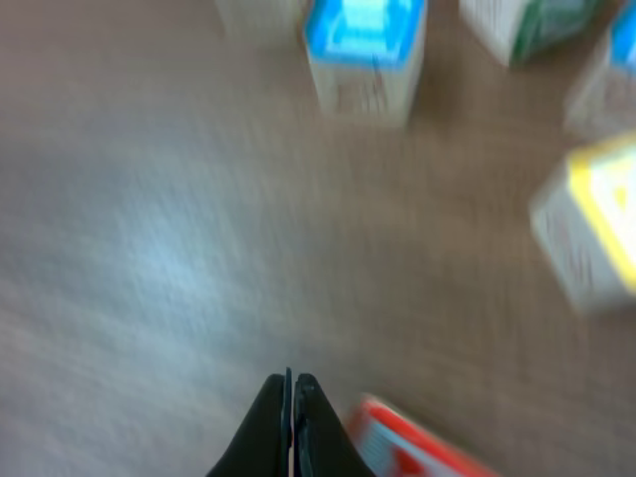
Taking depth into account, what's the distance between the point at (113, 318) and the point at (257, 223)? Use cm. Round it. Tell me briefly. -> Around 6 cm.
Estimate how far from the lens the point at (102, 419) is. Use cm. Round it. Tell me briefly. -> Roughly 13 cm.
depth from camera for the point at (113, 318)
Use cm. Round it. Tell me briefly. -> Looks like 14 cm.
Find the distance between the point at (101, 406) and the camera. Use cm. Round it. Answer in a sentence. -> It's roughly 13 cm from the lens.
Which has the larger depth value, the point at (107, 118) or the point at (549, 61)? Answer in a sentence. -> The point at (107, 118) is the more distant one.
